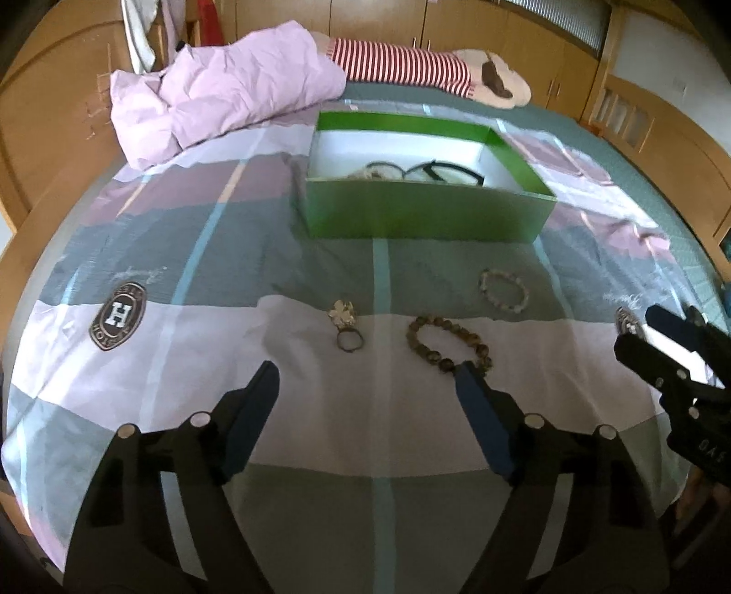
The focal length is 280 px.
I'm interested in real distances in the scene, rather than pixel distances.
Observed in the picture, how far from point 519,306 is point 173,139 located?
0.588 meters

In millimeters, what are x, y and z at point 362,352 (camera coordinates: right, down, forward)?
(-3, 48, 212)

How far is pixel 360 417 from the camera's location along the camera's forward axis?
0.596ft

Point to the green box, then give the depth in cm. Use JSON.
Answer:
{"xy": [425, 215], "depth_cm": 26.6}

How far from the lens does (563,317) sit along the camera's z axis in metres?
0.245

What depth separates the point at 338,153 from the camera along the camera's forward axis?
1.281 ft

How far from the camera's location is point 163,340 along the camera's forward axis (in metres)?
0.198

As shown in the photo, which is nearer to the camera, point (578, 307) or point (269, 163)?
point (578, 307)

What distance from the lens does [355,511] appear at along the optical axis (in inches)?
5.55

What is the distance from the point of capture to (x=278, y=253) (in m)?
0.266

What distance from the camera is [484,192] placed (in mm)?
243

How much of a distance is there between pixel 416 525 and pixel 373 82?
106.8cm

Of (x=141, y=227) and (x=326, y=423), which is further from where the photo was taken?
(x=141, y=227)

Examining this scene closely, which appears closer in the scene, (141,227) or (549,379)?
(549,379)

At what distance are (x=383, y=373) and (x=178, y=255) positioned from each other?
24.6cm

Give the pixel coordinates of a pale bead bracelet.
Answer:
[504, 290]

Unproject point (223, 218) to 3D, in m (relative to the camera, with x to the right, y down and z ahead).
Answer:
(-0.168, -0.084, 0.294)

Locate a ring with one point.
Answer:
(346,329)

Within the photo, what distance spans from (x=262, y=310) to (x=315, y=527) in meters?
0.176

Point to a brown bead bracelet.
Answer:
(448, 344)

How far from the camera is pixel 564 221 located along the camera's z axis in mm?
342
